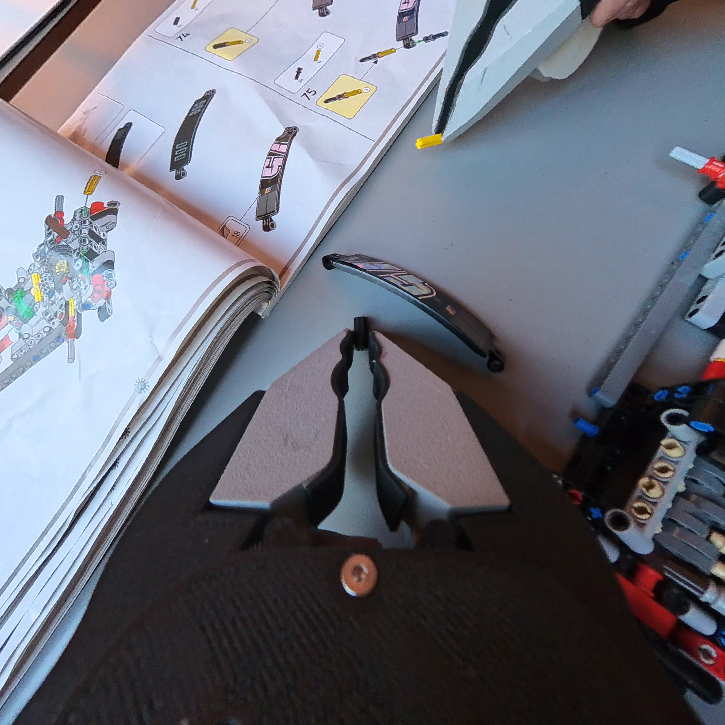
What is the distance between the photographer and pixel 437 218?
16.6cm

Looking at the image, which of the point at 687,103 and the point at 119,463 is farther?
the point at 687,103

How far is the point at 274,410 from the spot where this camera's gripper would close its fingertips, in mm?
75

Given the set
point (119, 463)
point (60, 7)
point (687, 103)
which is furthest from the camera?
point (60, 7)

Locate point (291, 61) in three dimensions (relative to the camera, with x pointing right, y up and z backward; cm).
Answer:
(-4.5, 19.2, -19.4)

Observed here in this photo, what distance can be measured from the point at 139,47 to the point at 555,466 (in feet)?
1.17

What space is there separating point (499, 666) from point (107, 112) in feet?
1.02

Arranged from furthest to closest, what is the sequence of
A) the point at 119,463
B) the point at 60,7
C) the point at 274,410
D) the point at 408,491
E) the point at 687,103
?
the point at 60,7, the point at 687,103, the point at 119,463, the point at 274,410, the point at 408,491

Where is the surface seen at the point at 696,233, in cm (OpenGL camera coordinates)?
(16.5, 6.4, -15.0)

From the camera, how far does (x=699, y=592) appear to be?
9.5cm

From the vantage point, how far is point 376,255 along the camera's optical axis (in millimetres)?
165

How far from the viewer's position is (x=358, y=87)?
0.19m

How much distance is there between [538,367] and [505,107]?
15.5 cm

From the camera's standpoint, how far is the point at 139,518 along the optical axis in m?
0.06

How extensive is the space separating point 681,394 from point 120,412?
0.696 ft

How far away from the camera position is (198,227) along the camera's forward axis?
0.14 m

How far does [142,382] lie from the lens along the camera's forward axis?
125 millimetres

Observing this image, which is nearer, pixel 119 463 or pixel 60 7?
pixel 119 463

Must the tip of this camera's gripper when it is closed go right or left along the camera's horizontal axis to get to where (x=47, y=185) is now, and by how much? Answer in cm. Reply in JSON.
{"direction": "left", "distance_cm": 14.2}

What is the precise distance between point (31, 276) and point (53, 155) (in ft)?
0.20

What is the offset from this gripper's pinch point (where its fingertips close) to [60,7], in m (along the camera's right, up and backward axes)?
(-0.228, 0.253, -0.078)

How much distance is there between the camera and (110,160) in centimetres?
18.6

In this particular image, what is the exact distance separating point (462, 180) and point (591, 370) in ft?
0.40

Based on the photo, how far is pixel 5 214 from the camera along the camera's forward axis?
0.14 m

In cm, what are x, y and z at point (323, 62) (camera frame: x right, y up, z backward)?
(-2.5, 19.0, -19.2)

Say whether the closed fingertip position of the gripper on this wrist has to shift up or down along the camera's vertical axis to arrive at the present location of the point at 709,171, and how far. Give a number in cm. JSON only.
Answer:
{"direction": "up", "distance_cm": 7.5}
